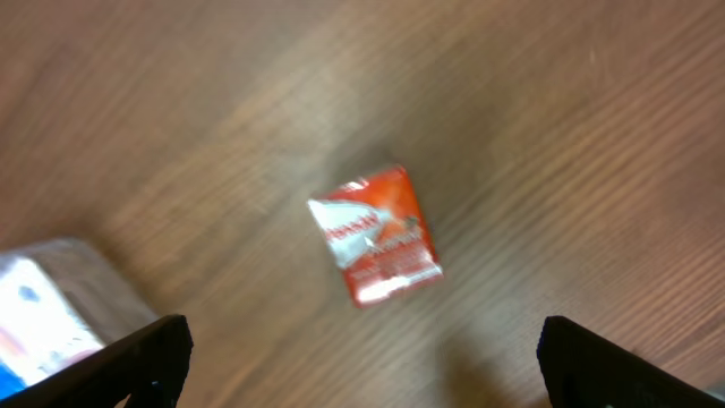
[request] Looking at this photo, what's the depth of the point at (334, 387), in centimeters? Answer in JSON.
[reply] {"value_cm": 31.6}
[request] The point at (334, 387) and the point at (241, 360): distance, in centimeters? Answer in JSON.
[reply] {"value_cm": 8.3}
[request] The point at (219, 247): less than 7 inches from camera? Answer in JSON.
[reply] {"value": false}
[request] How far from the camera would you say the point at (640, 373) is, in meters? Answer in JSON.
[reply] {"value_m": 0.063}
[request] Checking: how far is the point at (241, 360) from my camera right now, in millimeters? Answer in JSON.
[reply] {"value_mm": 313}
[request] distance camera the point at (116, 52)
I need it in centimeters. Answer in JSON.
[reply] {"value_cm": 26.8}
